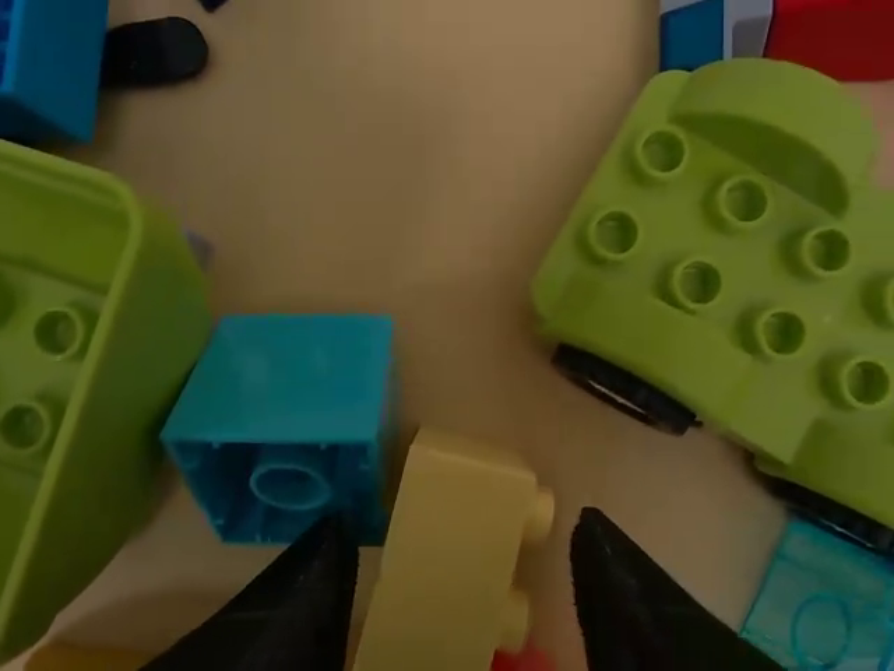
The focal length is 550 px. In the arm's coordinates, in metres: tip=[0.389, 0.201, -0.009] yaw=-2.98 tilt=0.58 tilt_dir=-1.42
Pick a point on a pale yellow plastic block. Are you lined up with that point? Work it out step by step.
Pale yellow plastic block: pixel (449, 554)
Spot straight below the gripper: (461, 538)
Offset right in the image ≈ -0.002 m
Offset up in the image ≈ 0.000 m
Image right, in the arm's axes = (cos(yaw), sin(yaw)) = (cos(-2.98), sin(-2.98)) = (-0.987, -0.161)
Image up, in the arm's axes = (-sin(yaw), cos(yaw)) = (0.161, -0.987)
Move = offset right × image right + offset up × image up = -0.002 × (-0.987, -0.161) + 0.000 × (0.161, -0.987) = (0.002, 0.000) m
New position = tip + move = (0.389, 0.201) + (0.002, 0.000) = (0.391, 0.201) m
Distance to move = √(0.002² + 0.000²) = 0.002 m
Lined up (within 0.02 m)? 0.002 < 0.02, so yes
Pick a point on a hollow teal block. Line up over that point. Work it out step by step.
Hollow teal block: pixel (291, 371)
Spot straight below the gripper: (461, 538)
Offset right in the image ≈ -0.029 m
Offset up in the image ≈ 0.028 m
Image right, in the arm's axes = (cos(yaw), sin(yaw)) = (cos(-2.98), sin(-2.98)) = (-0.987, -0.161)
Image up, in the arm's axes = (-sin(yaw), cos(yaw)) = (0.161, -0.987)
Move = offset right × image right + offset up × image up = -0.029 × (-0.987, -0.161) + 0.028 × (0.161, -0.987) = (0.033, -0.023) m
New position = tip + move = (0.389, 0.201) + (0.033, -0.023) = (0.422, 0.178) m
Distance to move = √(0.033² + (-0.023)²) = 0.040 m
Lined up before the move (within 0.02 m)? 0.040 ≥ 0.02, so no
